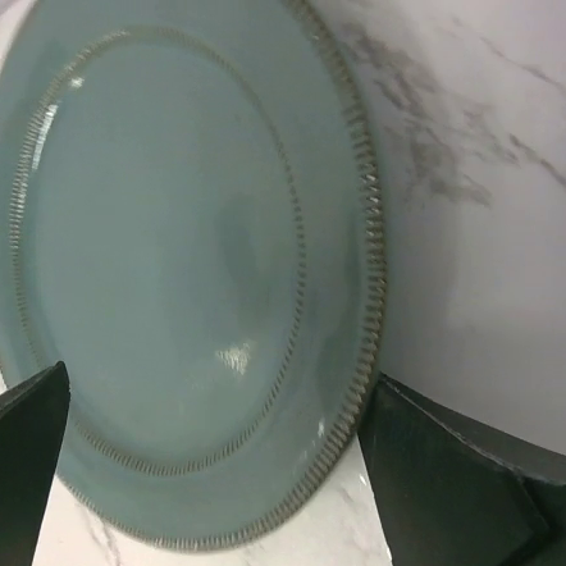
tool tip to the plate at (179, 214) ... 7.2 cm
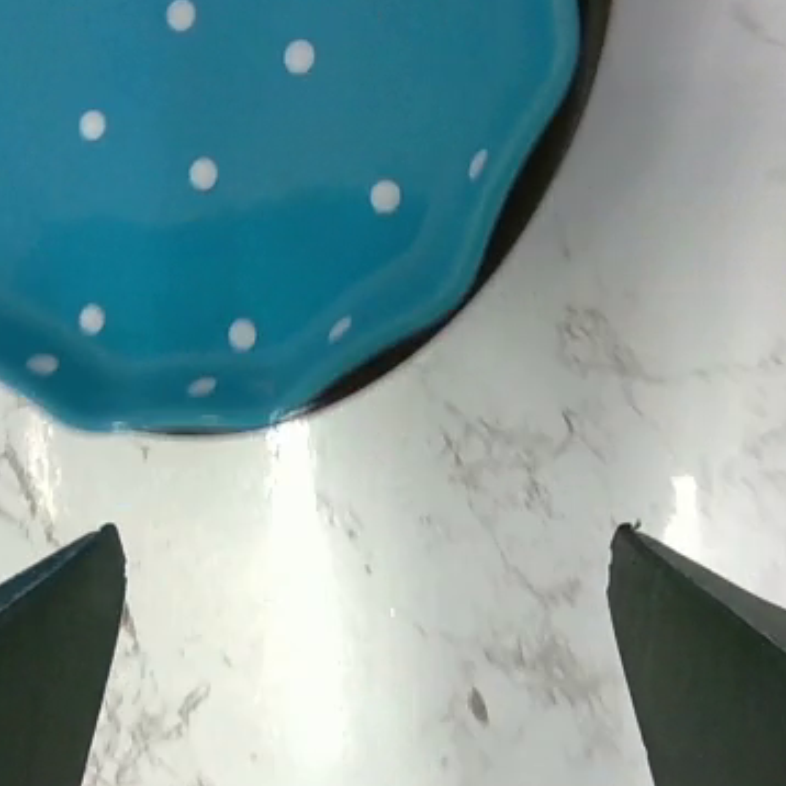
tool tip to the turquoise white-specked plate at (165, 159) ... 11.8 cm
